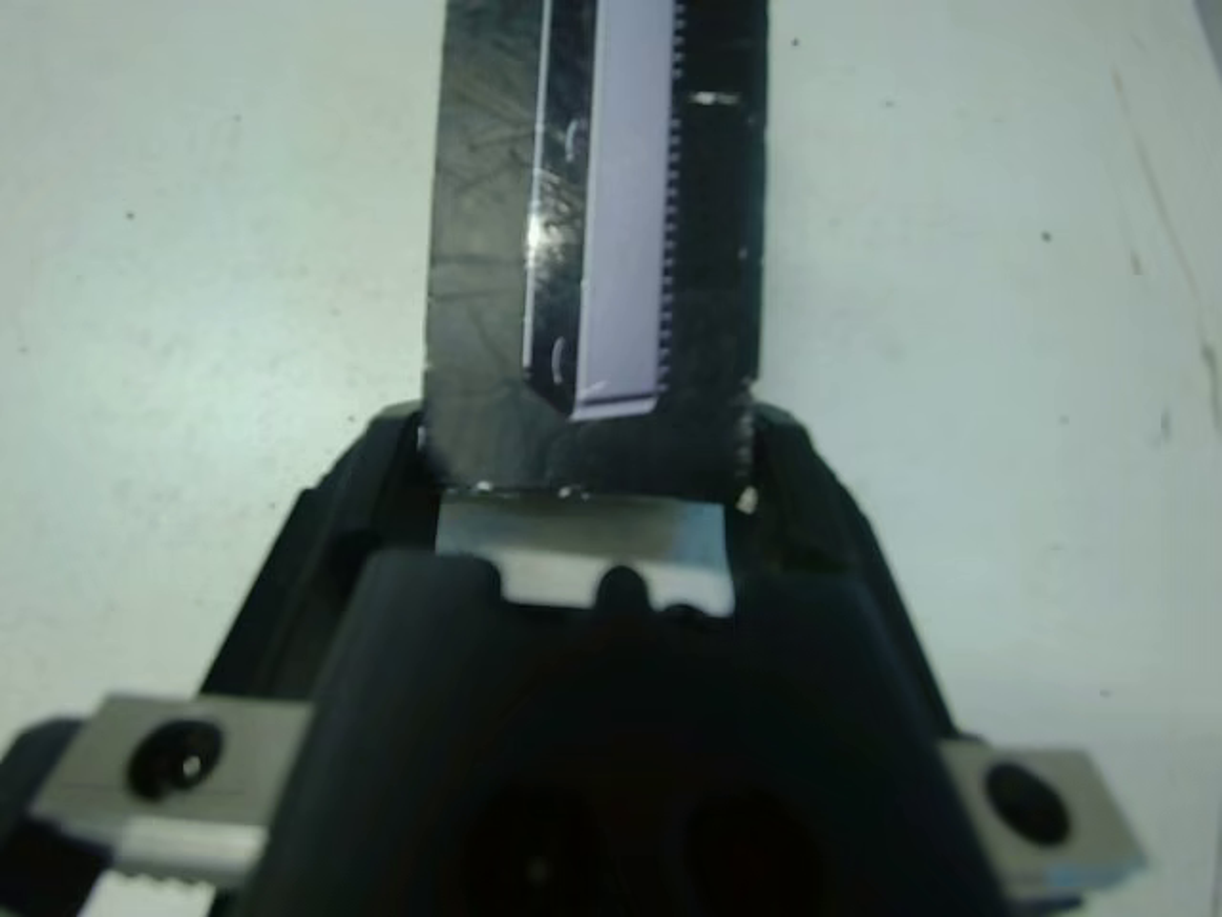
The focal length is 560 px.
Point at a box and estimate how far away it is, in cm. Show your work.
Location: (592, 362)
Endpoints: (433, 237), (761, 252)
Size in pixels = √((761 − 433)² + (252 − 237)²) = 328 px
True size ≈ 5.6 cm
Depth = focal length × true size ÷ size in pixels = 560 × 5.6 ÷ 328 = 9.6 cm
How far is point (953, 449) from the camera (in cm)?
14.8
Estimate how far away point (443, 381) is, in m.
0.095
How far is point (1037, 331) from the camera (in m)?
0.158
